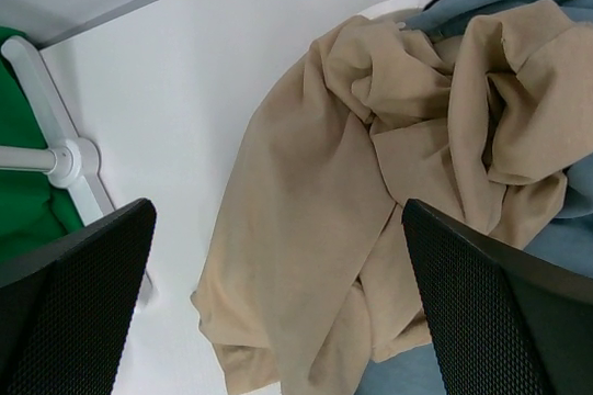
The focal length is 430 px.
In the photo, the cloth near (x=585, y=206) is found to the right of the gripper.
The axial distance from the jaws to the cloth near (x=585, y=206) is 0.042 m.
